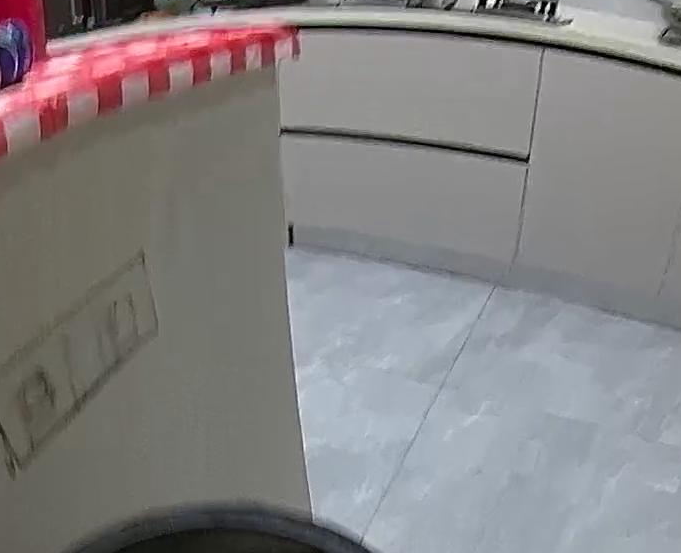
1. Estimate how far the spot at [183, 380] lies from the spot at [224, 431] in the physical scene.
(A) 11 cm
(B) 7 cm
(A) 11 cm
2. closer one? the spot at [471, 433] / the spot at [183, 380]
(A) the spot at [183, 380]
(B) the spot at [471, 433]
(A) the spot at [183, 380]
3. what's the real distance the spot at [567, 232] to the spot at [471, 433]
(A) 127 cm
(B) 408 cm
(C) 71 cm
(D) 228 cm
(C) 71 cm
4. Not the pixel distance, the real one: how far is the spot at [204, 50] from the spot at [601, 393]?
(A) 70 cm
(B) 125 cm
(B) 125 cm
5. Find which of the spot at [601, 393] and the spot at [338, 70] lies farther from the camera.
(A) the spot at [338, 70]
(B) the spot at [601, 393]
(A) the spot at [338, 70]
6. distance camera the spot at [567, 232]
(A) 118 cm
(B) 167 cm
(B) 167 cm
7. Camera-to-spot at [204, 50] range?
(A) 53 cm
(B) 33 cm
(A) 53 cm
